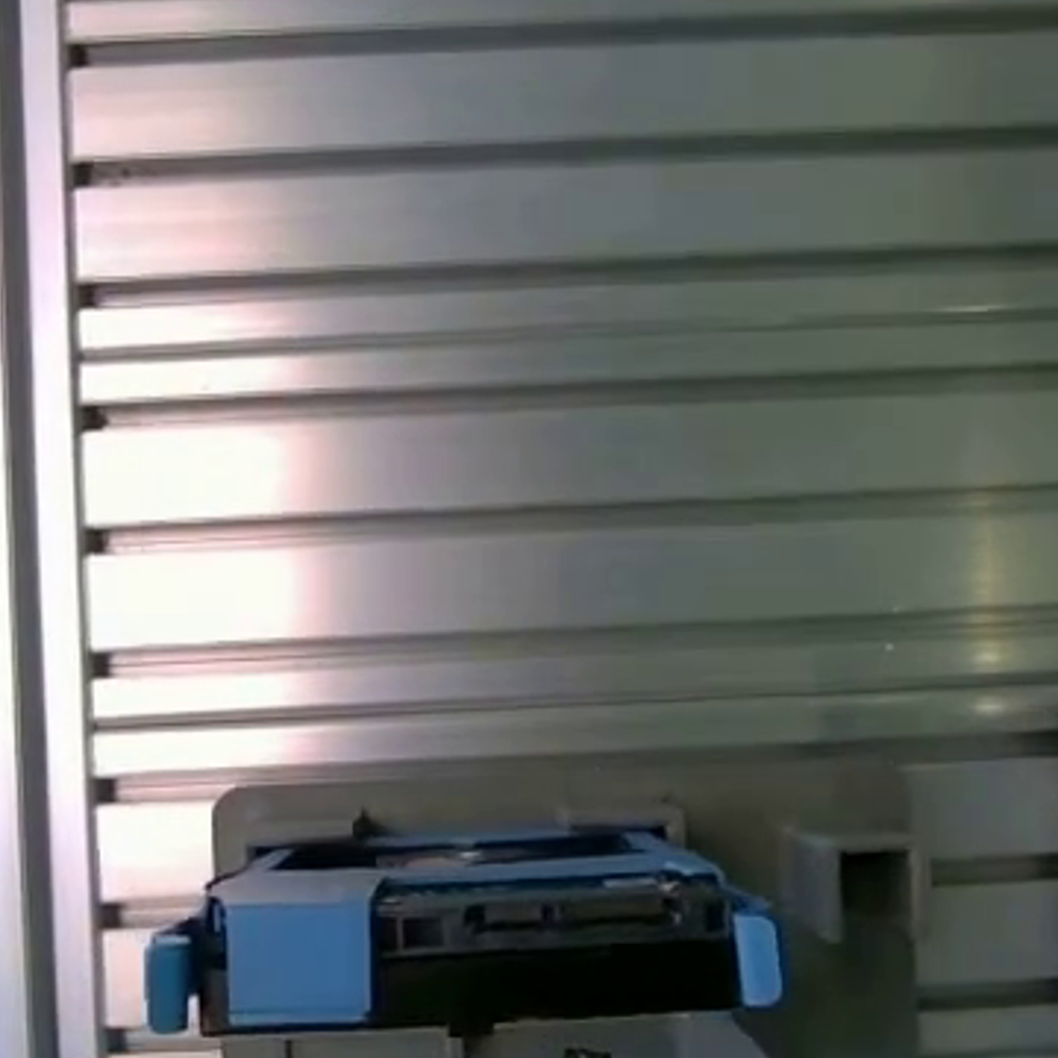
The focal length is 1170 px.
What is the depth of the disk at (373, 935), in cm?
20.7
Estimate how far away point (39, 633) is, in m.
0.371
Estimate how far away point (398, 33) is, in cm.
37.5
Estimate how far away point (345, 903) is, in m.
0.212
